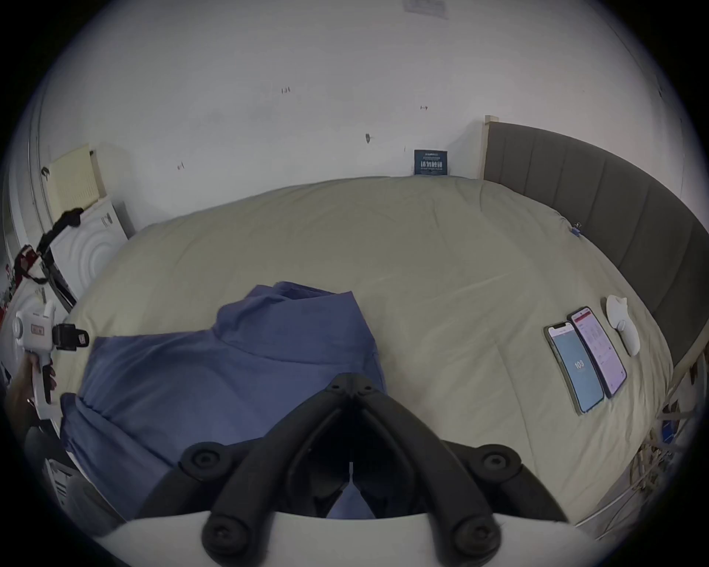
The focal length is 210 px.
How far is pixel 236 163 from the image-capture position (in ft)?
2.615

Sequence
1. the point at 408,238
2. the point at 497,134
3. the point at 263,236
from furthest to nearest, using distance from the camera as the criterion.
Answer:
1. the point at 497,134
2. the point at 263,236
3. the point at 408,238

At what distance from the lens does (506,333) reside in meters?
0.227

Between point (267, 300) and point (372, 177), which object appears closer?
point (267, 300)

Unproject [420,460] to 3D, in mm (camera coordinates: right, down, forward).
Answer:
(19, 50, 44)

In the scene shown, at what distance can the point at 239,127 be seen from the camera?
688 millimetres

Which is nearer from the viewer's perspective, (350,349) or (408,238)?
(350,349)

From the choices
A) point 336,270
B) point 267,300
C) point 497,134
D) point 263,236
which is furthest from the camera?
point 497,134

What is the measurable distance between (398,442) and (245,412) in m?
0.188

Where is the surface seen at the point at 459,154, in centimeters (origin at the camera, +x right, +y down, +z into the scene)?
(52.8, -65.6, 84.4)

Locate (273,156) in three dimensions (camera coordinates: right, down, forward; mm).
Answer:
(-375, -588, 809)

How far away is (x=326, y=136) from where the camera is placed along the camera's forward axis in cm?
77.8

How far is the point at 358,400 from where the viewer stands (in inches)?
3.23

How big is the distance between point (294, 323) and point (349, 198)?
497 millimetres

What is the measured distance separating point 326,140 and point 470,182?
25.71 inches

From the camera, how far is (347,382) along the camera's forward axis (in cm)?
9.5

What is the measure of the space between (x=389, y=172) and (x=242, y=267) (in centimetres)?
83.2

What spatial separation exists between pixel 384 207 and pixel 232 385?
0.513 metres

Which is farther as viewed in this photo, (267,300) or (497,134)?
(497,134)

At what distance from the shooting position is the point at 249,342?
0.715ft

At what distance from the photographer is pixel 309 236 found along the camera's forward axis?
0.440 metres

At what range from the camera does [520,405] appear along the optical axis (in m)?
0.158

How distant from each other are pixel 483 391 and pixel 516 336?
0.096 metres
